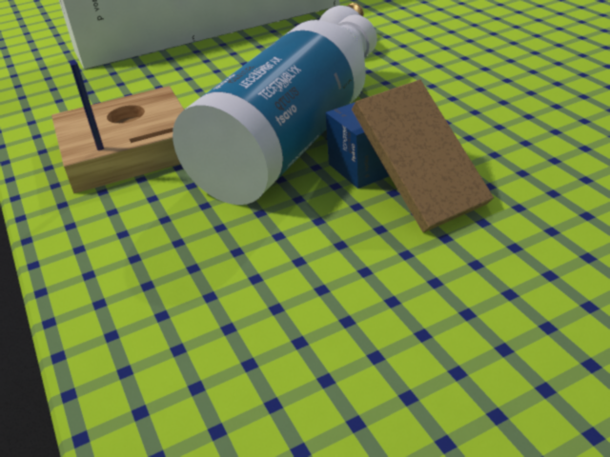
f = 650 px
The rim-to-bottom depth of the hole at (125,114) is 0.9 centimetres.
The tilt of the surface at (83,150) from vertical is 90°.
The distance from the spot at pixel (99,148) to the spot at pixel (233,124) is 10.1 centimetres.
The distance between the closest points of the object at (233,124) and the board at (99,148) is 1.3 centimetres.
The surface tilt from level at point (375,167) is 90°.
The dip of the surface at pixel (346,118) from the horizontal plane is 0°.
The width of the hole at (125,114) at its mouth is 2.4 centimetres.
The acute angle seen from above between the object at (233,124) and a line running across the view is 61°.
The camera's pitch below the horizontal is 38°.
